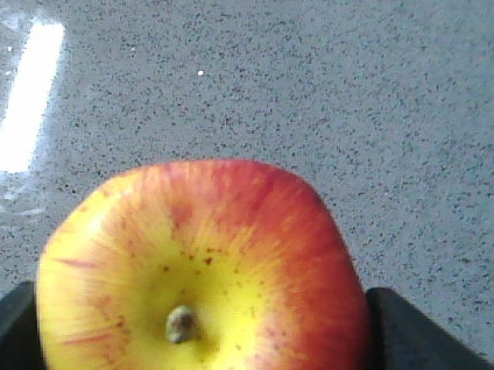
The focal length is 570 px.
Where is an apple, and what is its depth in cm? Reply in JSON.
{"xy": [204, 314], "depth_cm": 10.4}
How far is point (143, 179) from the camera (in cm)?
11.2
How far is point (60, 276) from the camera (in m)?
0.10
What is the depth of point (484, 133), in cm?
39.9
